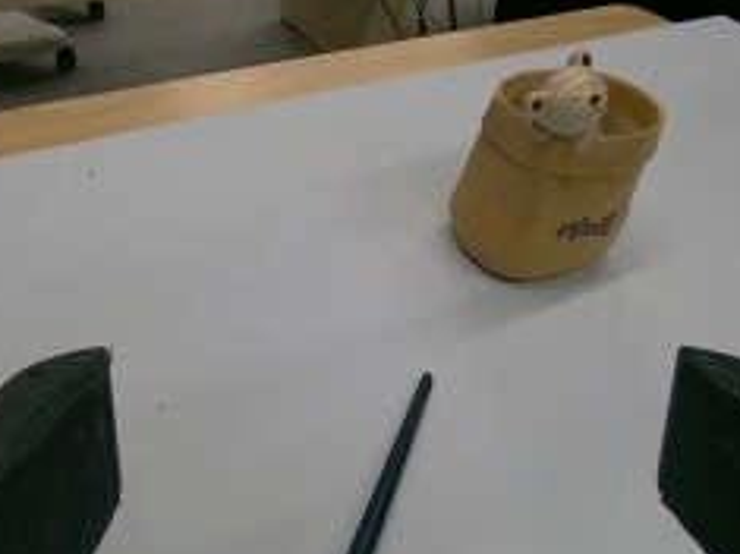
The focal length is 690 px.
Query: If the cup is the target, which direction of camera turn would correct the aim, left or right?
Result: right
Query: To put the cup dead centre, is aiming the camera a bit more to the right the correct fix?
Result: yes
